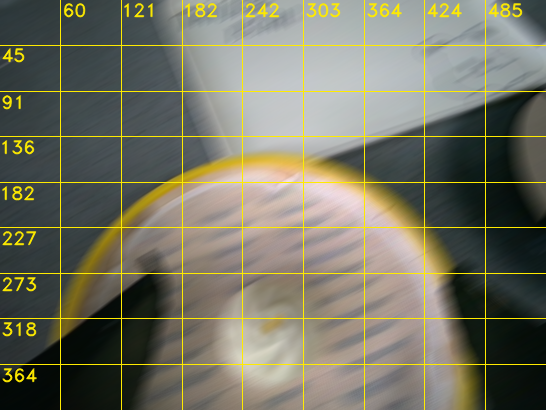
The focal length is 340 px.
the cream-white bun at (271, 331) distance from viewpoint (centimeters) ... 17.6
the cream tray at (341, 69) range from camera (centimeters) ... 35.6
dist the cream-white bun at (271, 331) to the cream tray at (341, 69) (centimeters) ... 28.6
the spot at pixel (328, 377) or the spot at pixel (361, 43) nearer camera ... spot at pixel (328, 377)
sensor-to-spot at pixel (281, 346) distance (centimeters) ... 17.4
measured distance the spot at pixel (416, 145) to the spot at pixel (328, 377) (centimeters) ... 21.4
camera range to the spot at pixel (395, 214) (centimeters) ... 21.1
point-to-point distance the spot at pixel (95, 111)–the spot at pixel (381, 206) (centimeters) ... 27.1
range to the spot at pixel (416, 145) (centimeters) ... 30.7
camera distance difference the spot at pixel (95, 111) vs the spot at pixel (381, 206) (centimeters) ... 10.1
